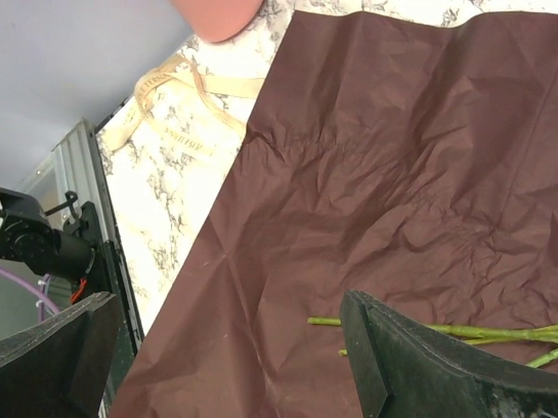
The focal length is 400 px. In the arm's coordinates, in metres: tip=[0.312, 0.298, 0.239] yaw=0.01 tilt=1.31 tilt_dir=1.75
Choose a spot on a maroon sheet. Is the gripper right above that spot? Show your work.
Maroon sheet: at (399, 174)
Where the gripper would land: (383, 361)
Error right in the image ≈ 0.038 m
Error up in the image ≈ 0.158 m
Image right, in the arm's axes = (cos(yaw), sin(yaw)) = (cos(0.01), sin(0.01)) = (1.000, 0.010)
Image up, in the arm's axes = (-sin(yaw), cos(yaw)) = (-0.010, 1.000)
Move = error right × image right + error up × image up = 0.038 × (1.000, 0.010) + 0.158 × (-0.010, 1.000) = (0.036, 0.158) m
Goal = tip + move = (0.312, 0.298) + (0.036, 0.158) = (0.348, 0.456) m
Length of the move = √(0.036² + 0.158²) = 0.162 m
Lined up (within 0.02 m)? 0.162 ≥ 0.02, so no
